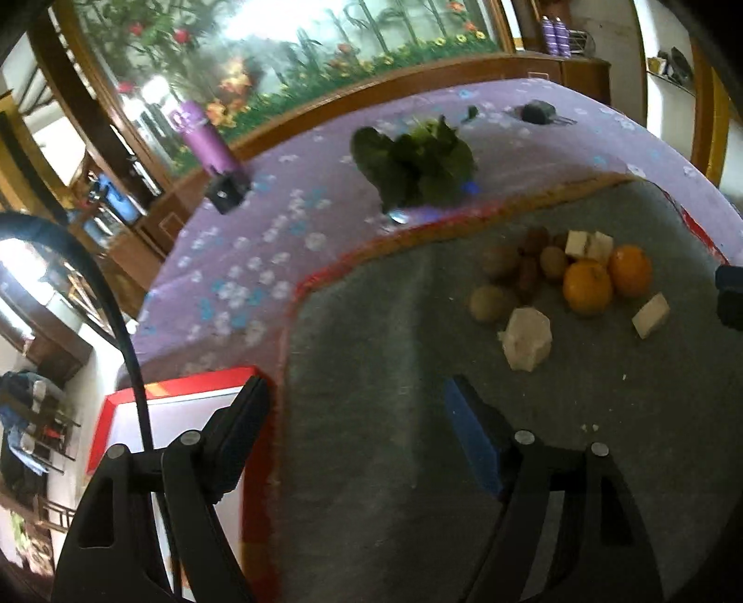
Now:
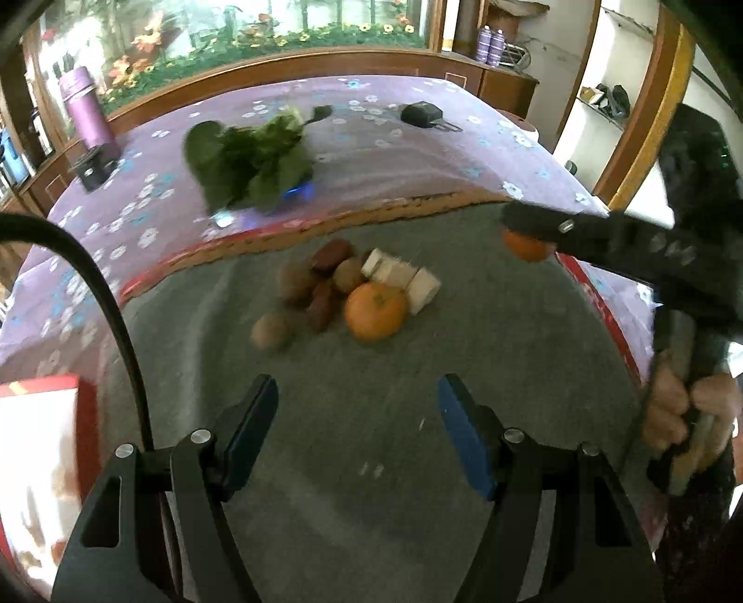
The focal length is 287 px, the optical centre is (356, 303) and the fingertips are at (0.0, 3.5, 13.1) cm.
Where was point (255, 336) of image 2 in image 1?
[473, 313]
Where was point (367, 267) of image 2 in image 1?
[570, 246]
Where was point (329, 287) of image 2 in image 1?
[535, 266]
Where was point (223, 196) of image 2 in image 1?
[396, 195]
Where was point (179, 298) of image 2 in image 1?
[374, 286]
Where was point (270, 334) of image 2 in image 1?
[488, 310]
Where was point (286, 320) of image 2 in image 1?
[500, 297]
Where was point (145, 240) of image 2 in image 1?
[312, 244]
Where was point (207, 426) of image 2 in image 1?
[431, 404]
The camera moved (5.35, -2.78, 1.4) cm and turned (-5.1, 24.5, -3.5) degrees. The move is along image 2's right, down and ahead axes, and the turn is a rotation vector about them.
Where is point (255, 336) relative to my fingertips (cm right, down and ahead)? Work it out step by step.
Same point in image 1: (473, 313)
Lens distortion: too large to triangulate
Depth ≈ 15.3 cm
Right of the camera ≈ -5.7 cm
Down from the camera ≈ 1.9 cm
From the fingertips = (right, down, depth) - fingertips = (-5.7, 1.9, 15.3) - (0.0, 3.5, 13.1) = (-5.7, -1.6, 2.2) cm
Between the fingers? no
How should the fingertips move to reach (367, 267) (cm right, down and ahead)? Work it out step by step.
Same point in image 1: (570, 246)
Lens distortion: too large to triangulate
Depth ≈ 16.7 cm
Right of the camera = (x - centre x) · depth / focal length = (367 - 356) · 16.7 / 287 = 0.6 cm
Down from the camera = (y - centre y) · depth / focal length = (267 - 303) · 16.7 / 287 = -2.1 cm
From the fingertips = (right, down, depth) - fingertips = (0.6, -2.1, 16.7) - (0.0, 3.5, 13.1) = (0.6, -5.6, 3.6) cm
Between the fingers? no
